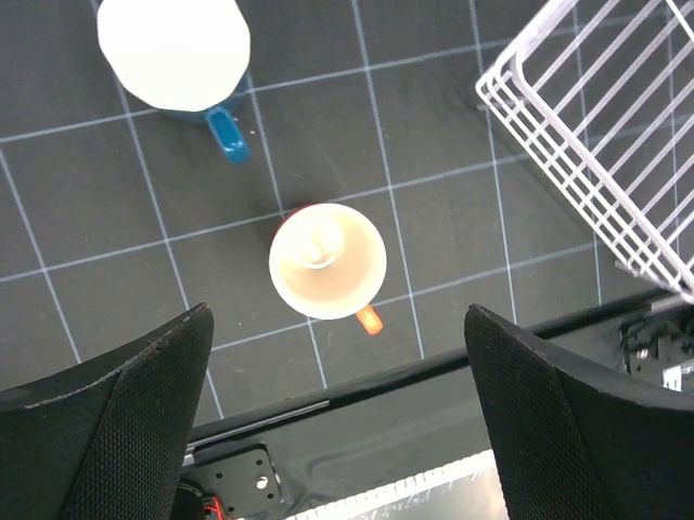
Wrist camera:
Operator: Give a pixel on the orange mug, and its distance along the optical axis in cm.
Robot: [324, 263], 38.9 cm
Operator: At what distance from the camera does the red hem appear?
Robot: I don't see the red hem anywhere in the frame.
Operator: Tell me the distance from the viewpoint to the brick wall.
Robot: I can't answer that: there isn't a brick wall in the photo.
